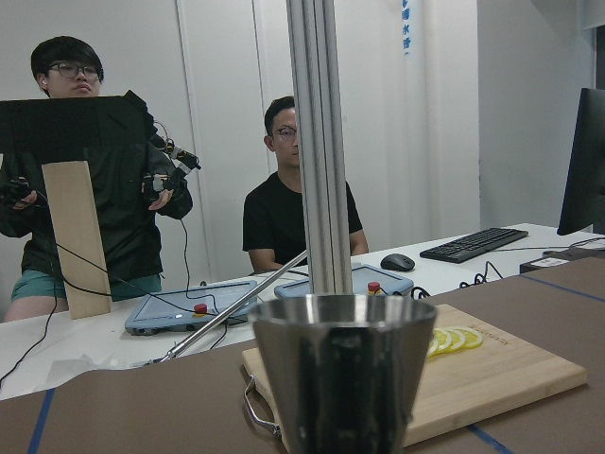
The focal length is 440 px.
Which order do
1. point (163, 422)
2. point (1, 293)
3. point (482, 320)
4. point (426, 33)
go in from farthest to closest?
1. point (426, 33)
2. point (1, 293)
3. point (482, 320)
4. point (163, 422)

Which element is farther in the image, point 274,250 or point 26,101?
point 274,250

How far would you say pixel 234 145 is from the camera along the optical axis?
2.535 meters

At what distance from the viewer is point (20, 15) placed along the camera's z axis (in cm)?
206.1

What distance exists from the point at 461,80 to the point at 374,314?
255.3cm

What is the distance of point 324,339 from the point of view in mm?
101

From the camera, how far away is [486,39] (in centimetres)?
233.2

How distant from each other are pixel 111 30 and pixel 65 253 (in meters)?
1.600

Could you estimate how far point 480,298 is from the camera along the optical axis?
2.442 feet

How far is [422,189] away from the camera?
107.44 inches

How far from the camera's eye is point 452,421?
16.32 inches

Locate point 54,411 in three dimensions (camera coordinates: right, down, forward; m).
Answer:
(-0.288, 0.211, 0.507)

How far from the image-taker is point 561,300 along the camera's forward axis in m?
0.707

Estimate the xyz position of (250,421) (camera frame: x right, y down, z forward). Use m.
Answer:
(-0.055, 0.200, 0.459)

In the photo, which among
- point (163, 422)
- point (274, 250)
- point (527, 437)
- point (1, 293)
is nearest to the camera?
point (527, 437)

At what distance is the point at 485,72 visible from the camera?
7.719ft

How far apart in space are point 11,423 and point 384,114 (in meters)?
2.746

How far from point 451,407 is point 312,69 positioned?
45.3 centimetres

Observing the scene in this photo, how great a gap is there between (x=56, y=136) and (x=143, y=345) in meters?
0.547

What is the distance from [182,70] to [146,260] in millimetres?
1294

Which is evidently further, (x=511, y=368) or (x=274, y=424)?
(x=511, y=368)

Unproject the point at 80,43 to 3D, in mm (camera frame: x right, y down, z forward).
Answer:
(-689, -578, 1358)

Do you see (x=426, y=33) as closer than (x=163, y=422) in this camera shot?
No
